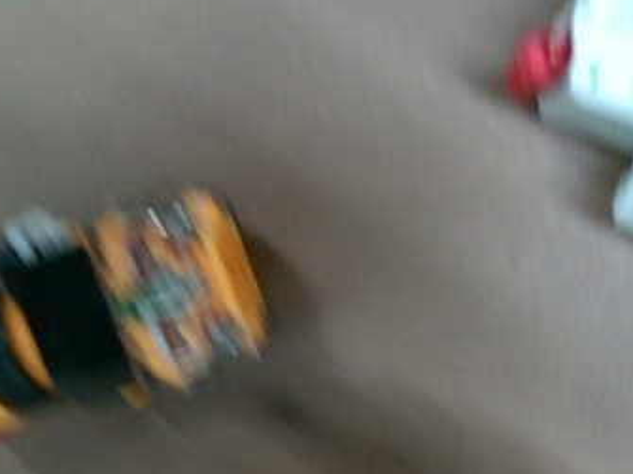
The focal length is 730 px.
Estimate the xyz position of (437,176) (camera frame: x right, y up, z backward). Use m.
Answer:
(0.026, 0.013, -0.156)

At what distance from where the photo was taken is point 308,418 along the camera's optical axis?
164 millimetres

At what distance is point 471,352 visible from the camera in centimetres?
15.8

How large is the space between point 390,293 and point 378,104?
0.04 meters

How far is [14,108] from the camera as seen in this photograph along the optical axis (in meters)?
0.17

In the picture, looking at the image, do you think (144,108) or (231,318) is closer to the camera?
(231,318)

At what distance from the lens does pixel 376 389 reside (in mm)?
161

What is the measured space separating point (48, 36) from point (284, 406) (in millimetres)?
96

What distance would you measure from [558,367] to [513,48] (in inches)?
2.70

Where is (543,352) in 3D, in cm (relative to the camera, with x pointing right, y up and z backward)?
(5.0, -2.5, -15.5)

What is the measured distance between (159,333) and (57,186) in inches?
1.96

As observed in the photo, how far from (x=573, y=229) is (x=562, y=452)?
50 millimetres

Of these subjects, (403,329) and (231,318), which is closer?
(231,318)

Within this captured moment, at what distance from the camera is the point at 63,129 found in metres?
0.17

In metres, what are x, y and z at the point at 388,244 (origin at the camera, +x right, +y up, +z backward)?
(0.016, -0.002, -0.159)

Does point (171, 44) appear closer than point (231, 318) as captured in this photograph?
No

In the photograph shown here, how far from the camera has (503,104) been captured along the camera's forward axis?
154 mm

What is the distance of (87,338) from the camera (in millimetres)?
140

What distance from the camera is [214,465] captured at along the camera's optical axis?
16.8 centimetres

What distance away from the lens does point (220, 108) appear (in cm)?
16.2

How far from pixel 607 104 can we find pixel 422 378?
71 mm
